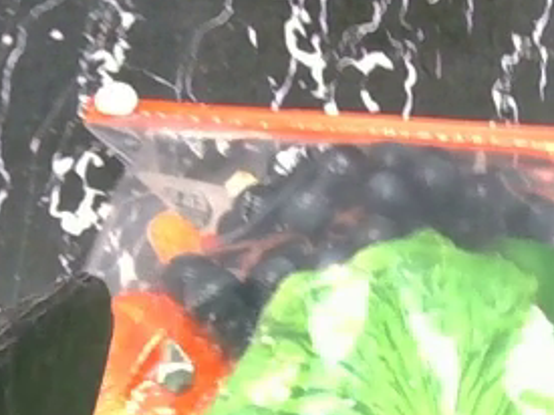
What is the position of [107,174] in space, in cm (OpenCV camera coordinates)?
(-7.6, -1.5, 41.4)

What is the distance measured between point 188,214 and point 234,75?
7.3cm

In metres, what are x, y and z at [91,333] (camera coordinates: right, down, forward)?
(-0.031, 0.021, 0.153)

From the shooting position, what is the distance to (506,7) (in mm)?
396

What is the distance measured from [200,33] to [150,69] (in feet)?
0.098

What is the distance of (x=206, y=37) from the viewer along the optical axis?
430 millimetres

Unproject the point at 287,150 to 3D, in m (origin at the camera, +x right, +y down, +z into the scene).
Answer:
(0.005, -0.025, 0.385)

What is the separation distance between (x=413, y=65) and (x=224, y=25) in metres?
0.097

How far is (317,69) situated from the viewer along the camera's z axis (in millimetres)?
408

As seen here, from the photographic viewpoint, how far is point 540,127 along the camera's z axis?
365 mm

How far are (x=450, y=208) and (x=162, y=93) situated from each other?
0.151 meters

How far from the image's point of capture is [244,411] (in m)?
0.249

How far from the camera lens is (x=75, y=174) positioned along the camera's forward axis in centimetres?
41.8

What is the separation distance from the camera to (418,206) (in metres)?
0.362

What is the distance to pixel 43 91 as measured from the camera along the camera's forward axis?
44.0 cm

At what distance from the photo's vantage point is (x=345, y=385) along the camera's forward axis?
0.242 meters
